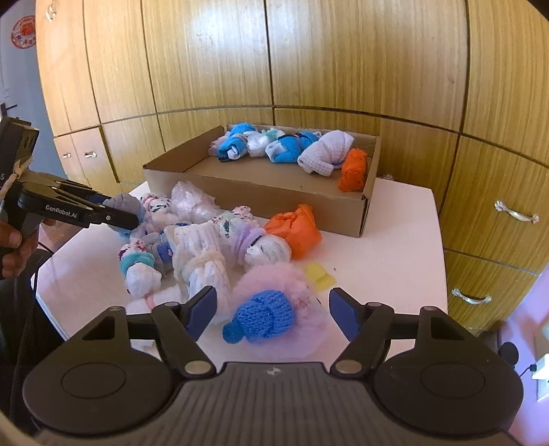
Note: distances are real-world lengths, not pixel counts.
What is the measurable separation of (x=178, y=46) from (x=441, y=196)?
1.859 ft

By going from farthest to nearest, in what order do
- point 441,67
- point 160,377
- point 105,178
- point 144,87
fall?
point 105,178 → point 144,87 → point 441,67 → point 160,377

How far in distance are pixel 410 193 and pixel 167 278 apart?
30.9cm

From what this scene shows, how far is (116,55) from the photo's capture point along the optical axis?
17.38 inches

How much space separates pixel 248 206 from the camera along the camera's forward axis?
0.274 m

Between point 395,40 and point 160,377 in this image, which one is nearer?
point 160,377

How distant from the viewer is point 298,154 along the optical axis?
0.360 meters

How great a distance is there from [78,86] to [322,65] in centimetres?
80.1

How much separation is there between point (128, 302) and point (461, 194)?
490 millimetres

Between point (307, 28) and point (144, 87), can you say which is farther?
point (144, 87)

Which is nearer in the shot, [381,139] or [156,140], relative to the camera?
[381,139]

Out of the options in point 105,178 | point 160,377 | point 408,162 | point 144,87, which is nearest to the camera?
point 160,377

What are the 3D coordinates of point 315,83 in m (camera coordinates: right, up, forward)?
(0.071, 0.238, 0.347)

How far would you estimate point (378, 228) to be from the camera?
258 millimetres

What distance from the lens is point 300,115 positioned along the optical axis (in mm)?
396

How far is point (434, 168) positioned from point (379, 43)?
21.5cm

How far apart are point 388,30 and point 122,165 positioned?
0.787m

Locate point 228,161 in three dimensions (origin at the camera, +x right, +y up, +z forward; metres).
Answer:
(-0.069, 0.122, 0.407)

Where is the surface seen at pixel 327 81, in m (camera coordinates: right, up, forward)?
(0.087, 0.237, 0.337)

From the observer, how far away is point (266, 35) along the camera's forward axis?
1.048 ft

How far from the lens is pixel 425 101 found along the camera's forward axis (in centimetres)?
28.6

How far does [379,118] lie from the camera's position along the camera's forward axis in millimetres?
341

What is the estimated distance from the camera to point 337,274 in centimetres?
21.8
